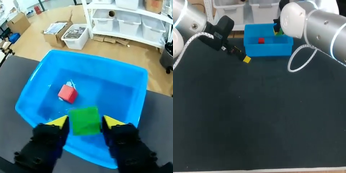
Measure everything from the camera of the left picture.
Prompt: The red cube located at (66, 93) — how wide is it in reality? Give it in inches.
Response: 1.6 in.

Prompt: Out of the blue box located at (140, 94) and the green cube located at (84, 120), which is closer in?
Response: The green cube.

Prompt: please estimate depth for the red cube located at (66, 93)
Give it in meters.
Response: 0.199 m.

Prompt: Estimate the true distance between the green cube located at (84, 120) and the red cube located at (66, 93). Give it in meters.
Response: 0.112 m.

